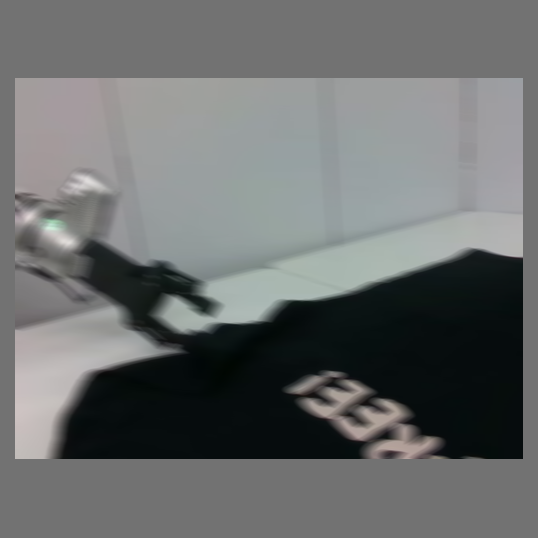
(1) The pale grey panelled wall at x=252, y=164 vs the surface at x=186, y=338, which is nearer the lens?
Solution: the surface at x=186, y=338
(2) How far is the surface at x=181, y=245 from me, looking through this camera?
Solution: 0.86 m
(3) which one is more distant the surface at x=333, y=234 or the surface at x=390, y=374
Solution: the surface at x=333, y=234
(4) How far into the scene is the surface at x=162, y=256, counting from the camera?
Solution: 0.85 m
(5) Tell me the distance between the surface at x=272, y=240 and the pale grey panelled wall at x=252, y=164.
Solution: 0.15 m
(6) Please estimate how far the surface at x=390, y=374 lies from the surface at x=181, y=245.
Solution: 0.51 m
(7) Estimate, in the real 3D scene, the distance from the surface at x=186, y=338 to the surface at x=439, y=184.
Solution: 0.80 m
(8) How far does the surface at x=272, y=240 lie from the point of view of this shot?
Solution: 0.94 m
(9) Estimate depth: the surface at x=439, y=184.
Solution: 1.12 m
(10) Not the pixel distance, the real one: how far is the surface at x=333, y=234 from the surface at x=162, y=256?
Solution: 0.36 m
